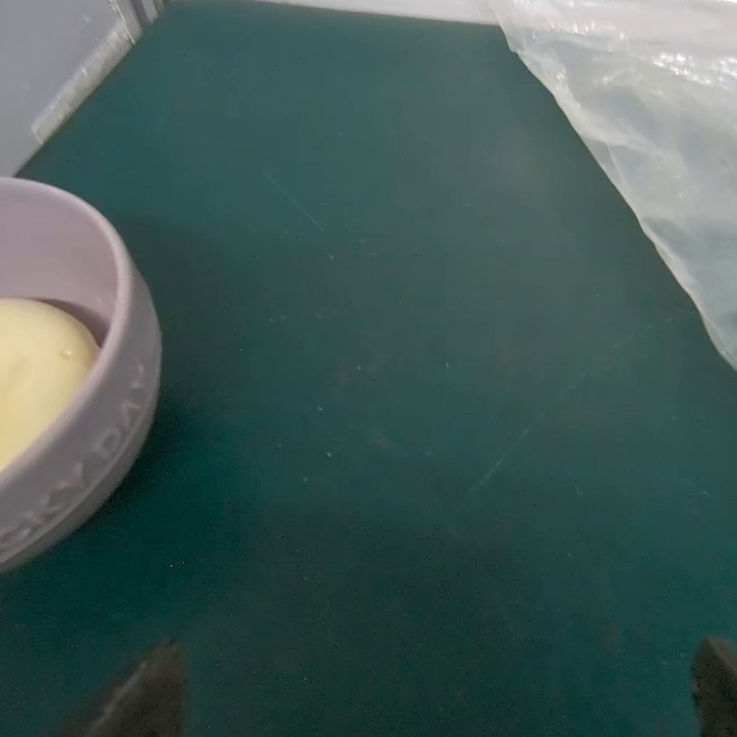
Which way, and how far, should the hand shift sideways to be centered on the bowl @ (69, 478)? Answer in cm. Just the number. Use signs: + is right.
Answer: -9.3
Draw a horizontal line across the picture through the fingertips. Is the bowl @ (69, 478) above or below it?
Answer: above
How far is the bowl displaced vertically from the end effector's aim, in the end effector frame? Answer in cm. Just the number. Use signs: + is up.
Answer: 1.1
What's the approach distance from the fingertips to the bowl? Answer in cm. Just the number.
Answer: 4.3
